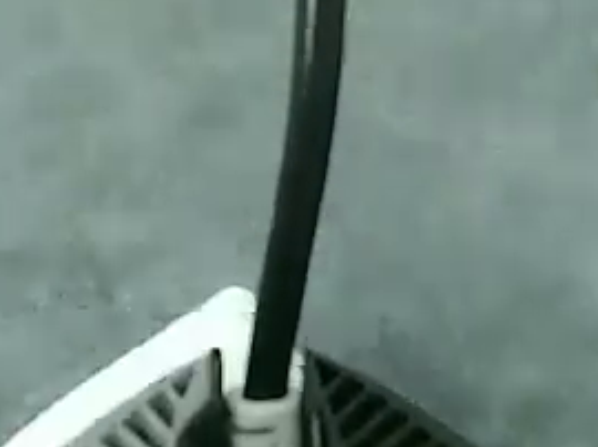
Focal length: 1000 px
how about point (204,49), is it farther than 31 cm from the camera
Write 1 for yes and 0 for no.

0

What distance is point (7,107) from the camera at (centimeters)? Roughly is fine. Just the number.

20

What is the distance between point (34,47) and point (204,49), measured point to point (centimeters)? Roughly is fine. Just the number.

3

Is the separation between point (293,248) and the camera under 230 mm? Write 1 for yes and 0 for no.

1

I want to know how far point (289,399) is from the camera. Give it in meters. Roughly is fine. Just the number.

0.13

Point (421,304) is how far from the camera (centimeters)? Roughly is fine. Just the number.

18

